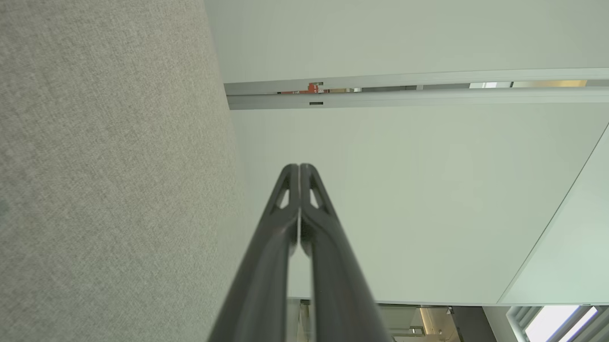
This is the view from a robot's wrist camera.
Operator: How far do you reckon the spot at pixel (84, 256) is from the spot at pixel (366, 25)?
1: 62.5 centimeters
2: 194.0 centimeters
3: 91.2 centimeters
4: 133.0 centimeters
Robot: 1
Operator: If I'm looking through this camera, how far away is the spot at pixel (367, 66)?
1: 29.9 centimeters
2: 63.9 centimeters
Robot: 2
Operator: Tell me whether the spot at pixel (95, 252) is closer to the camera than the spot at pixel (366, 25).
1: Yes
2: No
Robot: 1
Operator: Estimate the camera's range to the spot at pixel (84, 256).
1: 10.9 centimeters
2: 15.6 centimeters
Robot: 2
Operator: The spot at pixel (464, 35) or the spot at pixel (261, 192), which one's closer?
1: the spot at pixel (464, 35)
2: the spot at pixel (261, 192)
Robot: 1
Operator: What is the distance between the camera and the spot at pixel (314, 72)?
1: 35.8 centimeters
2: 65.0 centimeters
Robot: 2
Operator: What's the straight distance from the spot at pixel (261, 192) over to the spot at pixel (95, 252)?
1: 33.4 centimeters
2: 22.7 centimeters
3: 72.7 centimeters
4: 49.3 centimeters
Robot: 3
